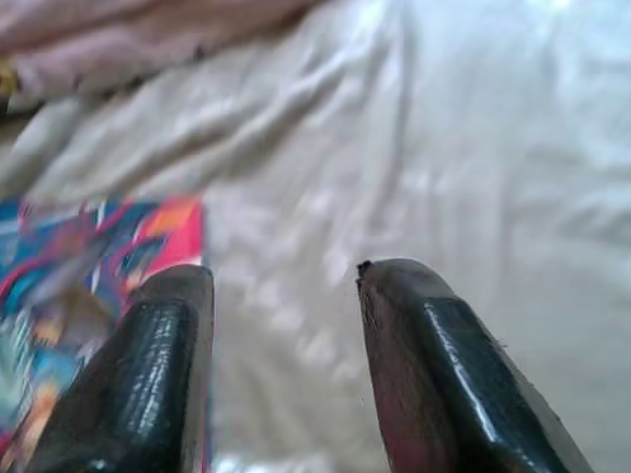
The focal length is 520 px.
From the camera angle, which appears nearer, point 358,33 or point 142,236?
point 142,236

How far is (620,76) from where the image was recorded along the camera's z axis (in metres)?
0.555

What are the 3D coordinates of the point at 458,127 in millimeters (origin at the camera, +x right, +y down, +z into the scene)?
(132, -100, 486)

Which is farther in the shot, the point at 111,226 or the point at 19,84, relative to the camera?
the point at 19,84

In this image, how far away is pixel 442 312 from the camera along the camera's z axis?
7.3cm

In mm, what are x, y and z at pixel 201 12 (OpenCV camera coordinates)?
(-111, -217, 494)

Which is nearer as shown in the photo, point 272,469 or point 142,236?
point 272,469

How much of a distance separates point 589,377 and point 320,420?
0.190m

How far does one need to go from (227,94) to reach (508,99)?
0.271 meters

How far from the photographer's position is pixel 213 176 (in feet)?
1.376

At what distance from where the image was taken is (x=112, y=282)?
1.128ft

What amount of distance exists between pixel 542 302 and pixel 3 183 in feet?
1.365

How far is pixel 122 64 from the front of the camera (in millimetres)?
459

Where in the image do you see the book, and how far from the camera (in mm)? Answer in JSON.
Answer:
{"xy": [52, 332], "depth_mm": 319}

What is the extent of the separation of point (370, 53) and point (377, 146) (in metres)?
0.122

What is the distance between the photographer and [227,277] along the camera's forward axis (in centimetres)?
37.1

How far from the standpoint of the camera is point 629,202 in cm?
45.9

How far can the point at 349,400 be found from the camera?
330 mm
